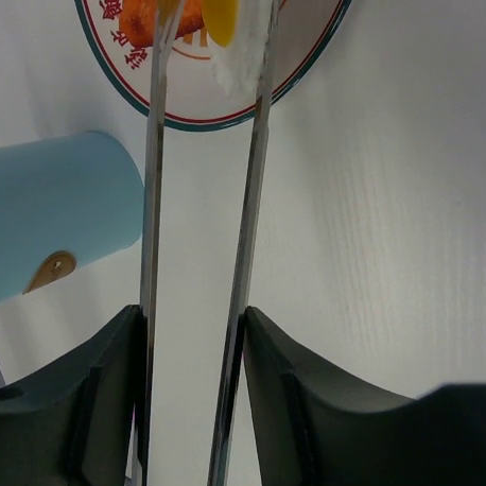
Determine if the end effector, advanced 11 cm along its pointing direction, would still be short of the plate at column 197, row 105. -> yep
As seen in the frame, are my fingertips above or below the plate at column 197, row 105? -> below
